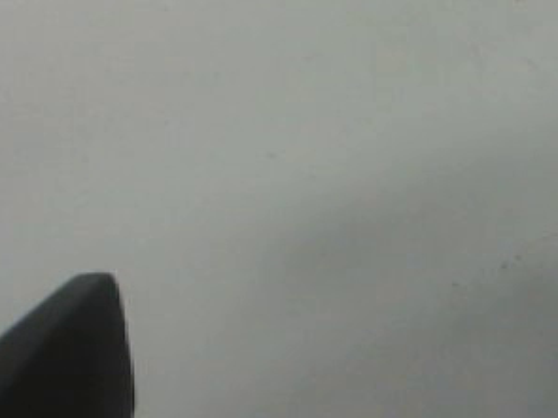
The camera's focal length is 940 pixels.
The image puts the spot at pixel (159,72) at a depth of 20.3 cm.
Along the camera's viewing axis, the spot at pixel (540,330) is 21.4 cm out.
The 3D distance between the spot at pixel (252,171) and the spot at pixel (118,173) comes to 2.9 cm.
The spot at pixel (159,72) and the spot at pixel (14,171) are 3.7 cm apart.
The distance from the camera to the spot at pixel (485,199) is 20.7 cm.
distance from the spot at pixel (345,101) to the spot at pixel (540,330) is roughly 6.8 cm
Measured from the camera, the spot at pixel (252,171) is 20.7 cm away.
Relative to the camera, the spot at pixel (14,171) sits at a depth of 20.9 cm.
